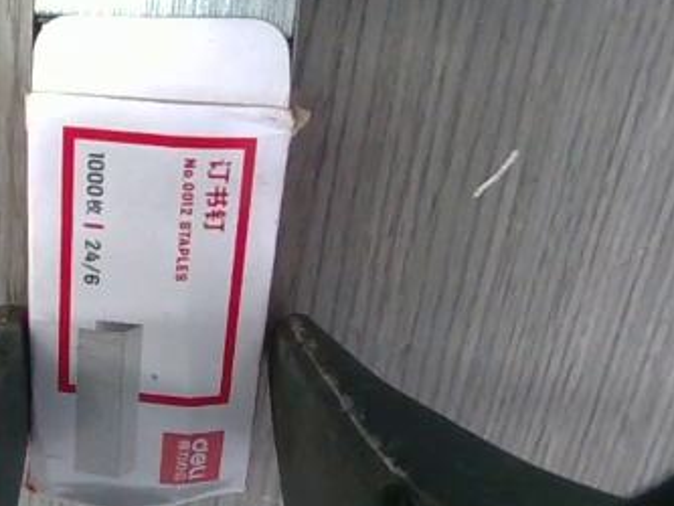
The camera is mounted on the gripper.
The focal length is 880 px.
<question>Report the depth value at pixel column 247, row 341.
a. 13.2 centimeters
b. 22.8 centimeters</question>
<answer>a</answer>
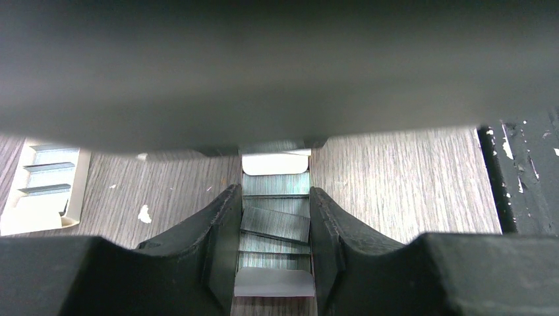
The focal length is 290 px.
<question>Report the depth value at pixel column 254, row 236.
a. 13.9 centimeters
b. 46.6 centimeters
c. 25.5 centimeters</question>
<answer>a</answer>
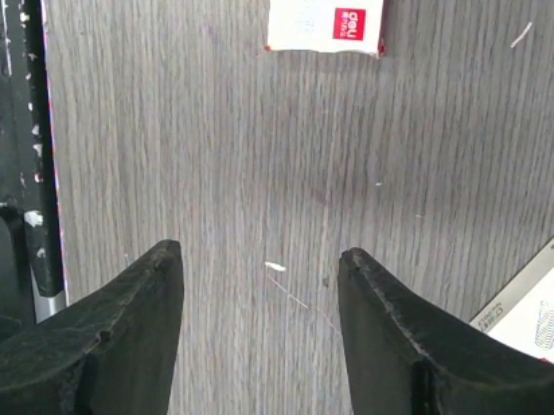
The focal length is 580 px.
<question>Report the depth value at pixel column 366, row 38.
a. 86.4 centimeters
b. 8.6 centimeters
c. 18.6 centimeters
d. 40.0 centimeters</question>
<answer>c</answer>
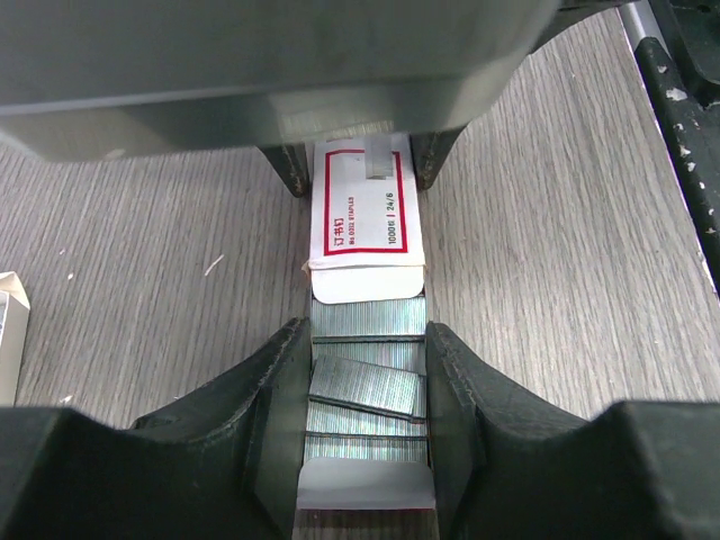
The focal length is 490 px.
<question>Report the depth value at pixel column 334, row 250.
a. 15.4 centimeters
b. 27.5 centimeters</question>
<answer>a</answer>
